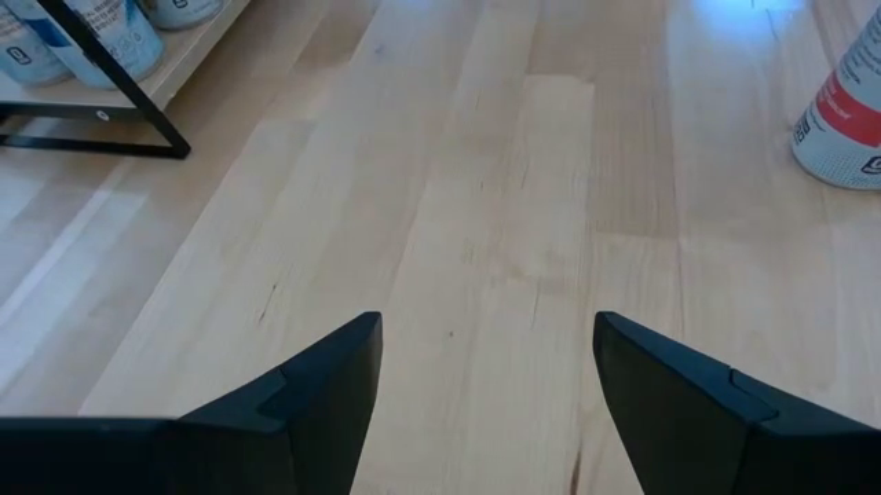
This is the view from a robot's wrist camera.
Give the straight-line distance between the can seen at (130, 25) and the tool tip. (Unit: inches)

12.0 in

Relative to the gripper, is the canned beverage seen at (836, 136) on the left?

no

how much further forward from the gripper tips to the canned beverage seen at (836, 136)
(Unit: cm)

12.3 cm

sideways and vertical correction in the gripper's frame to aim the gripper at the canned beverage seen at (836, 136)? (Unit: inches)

right: 7.0 in, up: 1.4 in

